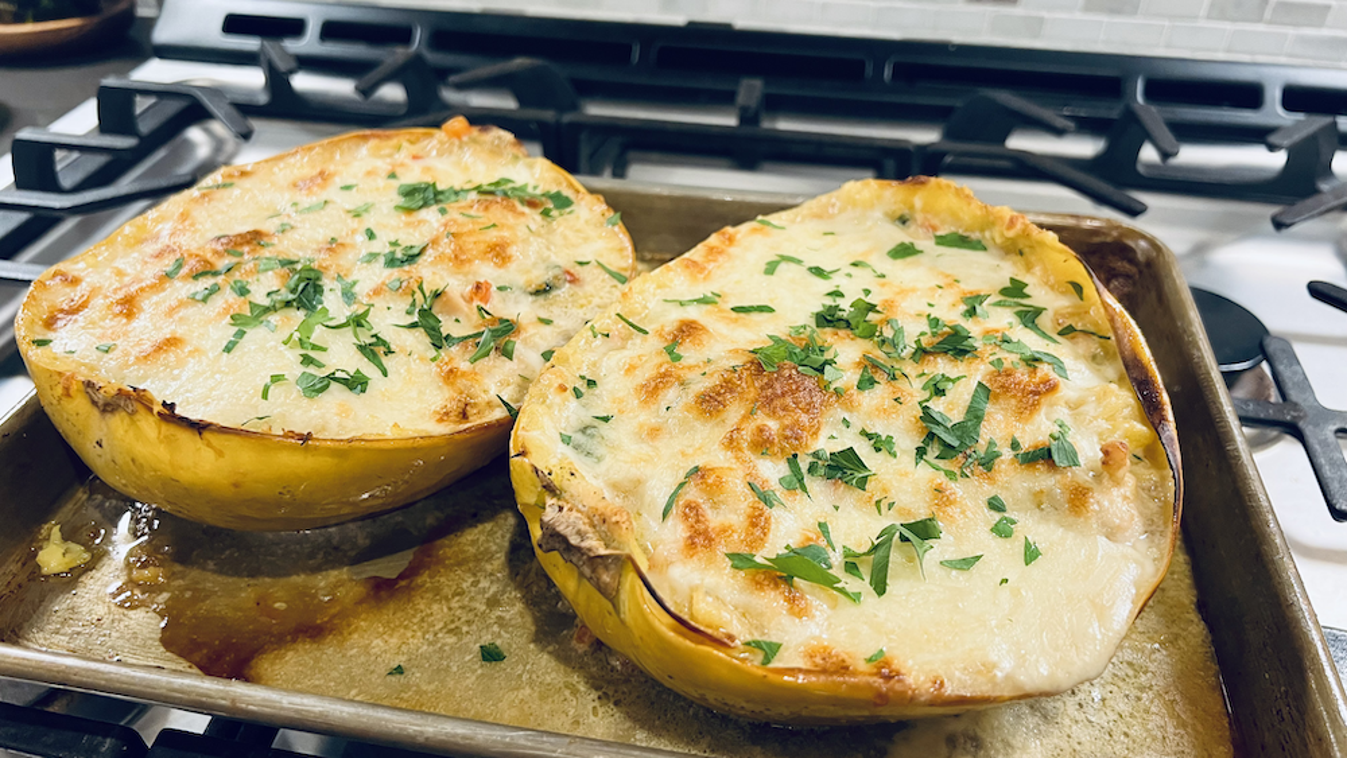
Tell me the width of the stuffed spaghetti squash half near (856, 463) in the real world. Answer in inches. ~5.9 inches
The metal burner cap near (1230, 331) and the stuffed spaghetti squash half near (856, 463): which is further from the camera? the metal burner cap
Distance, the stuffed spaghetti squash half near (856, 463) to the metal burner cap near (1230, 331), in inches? ~6.6 inches
